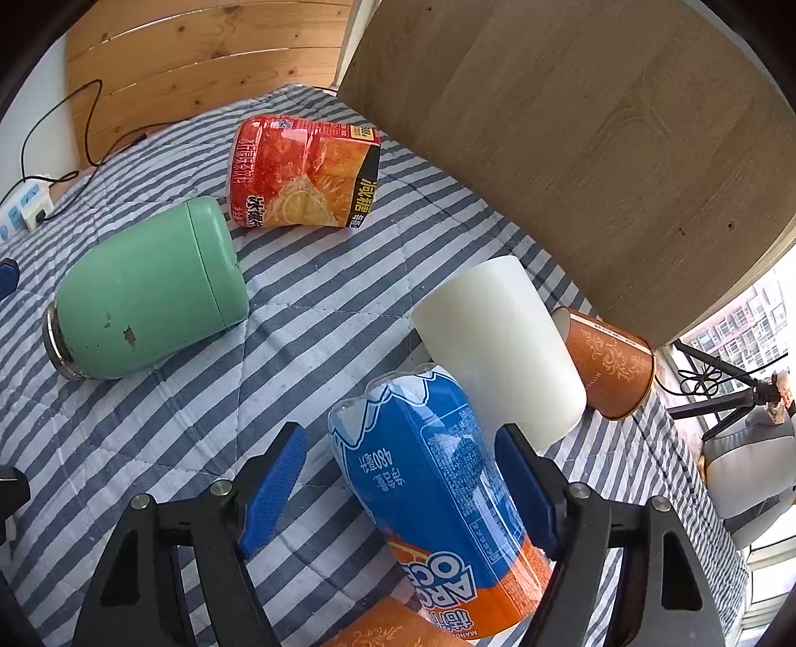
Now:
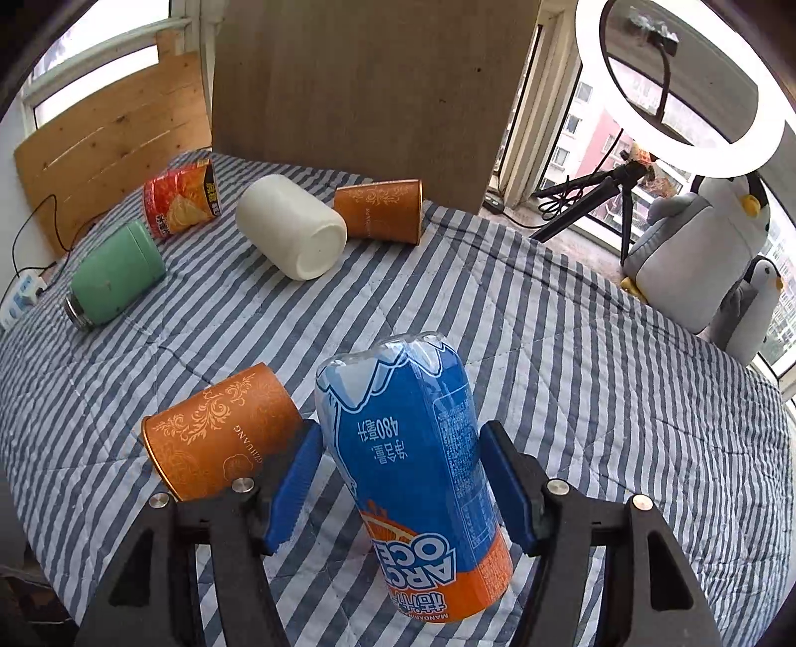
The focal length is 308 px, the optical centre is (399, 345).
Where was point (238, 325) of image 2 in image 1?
hidden
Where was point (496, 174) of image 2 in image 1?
hidden
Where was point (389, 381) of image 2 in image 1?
moved
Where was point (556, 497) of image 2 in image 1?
on the gripper
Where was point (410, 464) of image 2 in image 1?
moved
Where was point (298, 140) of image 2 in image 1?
[477, 152]
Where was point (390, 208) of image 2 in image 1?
[619, 383]
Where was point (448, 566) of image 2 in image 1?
moved
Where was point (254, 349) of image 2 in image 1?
hidden
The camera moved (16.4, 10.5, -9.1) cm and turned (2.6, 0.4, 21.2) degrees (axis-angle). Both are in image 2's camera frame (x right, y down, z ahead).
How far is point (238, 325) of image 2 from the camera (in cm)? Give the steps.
In image 1: hidden, so can't triangulate
Estimated depth: about 23.6 cm
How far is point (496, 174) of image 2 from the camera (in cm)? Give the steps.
In image 1: hidden, so can't triangulate
Estimated depth: about 43.7 cm
